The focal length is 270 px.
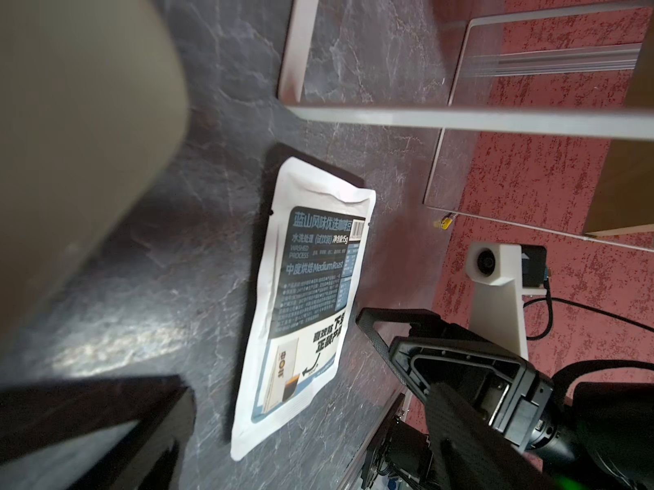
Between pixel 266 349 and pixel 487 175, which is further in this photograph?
pixel 487 175

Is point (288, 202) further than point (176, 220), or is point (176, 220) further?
point (288, 202)

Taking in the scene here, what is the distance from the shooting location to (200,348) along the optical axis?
0.096 meters

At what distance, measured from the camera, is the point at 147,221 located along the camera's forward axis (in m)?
0.070

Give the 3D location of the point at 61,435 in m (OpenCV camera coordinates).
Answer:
(-0.065, 0.044, 0.064)

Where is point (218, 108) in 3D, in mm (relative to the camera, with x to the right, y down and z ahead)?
(-32, -38, 80)

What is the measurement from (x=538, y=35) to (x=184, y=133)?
82.9 centimetres

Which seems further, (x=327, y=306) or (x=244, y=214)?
(x=327, y=306)

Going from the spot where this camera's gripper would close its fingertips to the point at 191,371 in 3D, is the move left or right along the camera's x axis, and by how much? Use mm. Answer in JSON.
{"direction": "left", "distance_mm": 42}

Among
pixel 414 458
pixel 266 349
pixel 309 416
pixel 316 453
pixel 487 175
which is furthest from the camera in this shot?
pixel 487 175

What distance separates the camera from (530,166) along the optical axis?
68.6cm

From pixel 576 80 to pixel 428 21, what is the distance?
0.681 meters

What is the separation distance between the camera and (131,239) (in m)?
0.068

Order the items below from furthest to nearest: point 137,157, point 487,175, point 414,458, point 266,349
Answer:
point 487,175 > point 414,458 > point 266,349 > point 137,157

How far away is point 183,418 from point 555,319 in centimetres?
80.2

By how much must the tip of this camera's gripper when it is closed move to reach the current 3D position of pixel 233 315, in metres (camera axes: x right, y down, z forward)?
(-0.031, -0.024, 0.011)

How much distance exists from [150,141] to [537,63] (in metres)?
0.886

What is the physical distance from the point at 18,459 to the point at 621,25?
3.007 ft

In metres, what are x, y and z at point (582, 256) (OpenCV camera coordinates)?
(0.554, 0.023, 0.637)

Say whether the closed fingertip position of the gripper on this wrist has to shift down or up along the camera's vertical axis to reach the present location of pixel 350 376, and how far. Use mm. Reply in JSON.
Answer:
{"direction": "down", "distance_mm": 65}

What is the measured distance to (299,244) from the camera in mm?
121

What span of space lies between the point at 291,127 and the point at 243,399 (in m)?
0.109

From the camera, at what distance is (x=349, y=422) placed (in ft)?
0.962

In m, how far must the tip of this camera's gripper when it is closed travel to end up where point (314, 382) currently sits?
0.081

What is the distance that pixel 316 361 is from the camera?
0.163 meters

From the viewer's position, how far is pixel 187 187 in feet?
0.254

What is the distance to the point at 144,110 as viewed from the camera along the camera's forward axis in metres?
0.063
